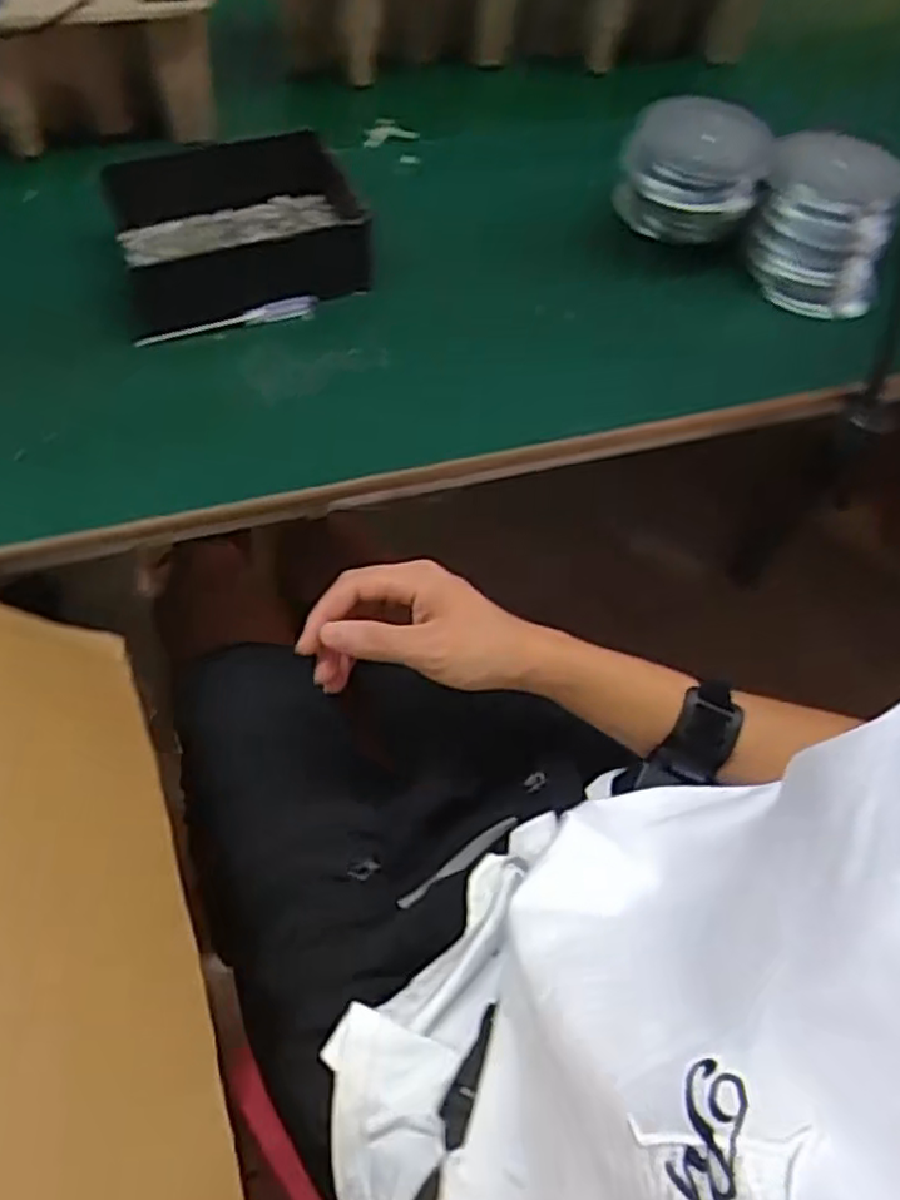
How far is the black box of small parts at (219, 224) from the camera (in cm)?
59.3
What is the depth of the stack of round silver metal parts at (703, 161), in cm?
63.2
